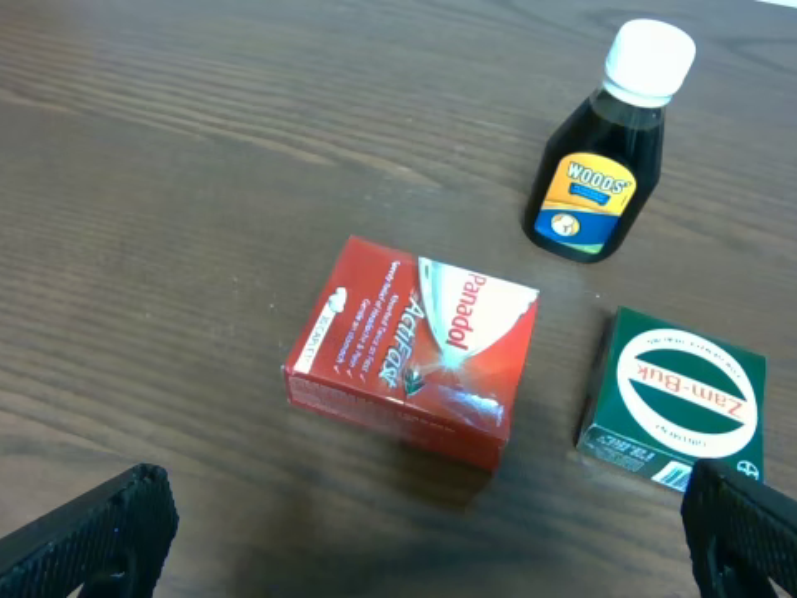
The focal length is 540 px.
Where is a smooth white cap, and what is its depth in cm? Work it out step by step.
Location: (653, 49)
Edge pixels: (611, 47), (682, 78)
Size in pixels = sqrt((682 - 611)^2 + (78 - 47)^2) = 77 px
True size ≈ 3.0 cm
Depth = focal length * true size / size in pixels = 540 * 3.0 / 77 = 21.0 cm
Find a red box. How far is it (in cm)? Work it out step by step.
Location: (405, 359)
Edge pixels: (313, 313), (517, 381)
Size in pixels = sqrt((517 - 313)^2 + (381 - 313)^2) = 215 px
True size ≈ 8.3 cm
Depth = focal length * true size / size in pixels = 540 * 8.3 / 215 = 20.8 cm
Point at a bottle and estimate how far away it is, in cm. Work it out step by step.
Location: (598, 171)
Edge pixels: (566, 123), (660, 154)
Size in pixels = sqrt((660 - 566)^2 + (154 - 123)^2) = 99 px
True size ≈ 4.3 cm
Depth = focal length * true size / size in pixels = 540 * 4.3 / 99 = 23.5 cm
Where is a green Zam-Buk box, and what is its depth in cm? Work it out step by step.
Location: (674, 412)
Edge pixels: (595, 379), (761, 437)
Size in pixels = sqrt((761 - 595)^2 + (437 - 379)^2) = 176 px
True size ≈ 6.5 cm
Depth = focal length * true size / size in pixels = 540 * 6.5 / 176 = 19.9 cm
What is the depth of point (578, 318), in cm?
26.1
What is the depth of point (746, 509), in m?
0.072
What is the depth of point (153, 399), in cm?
21.8
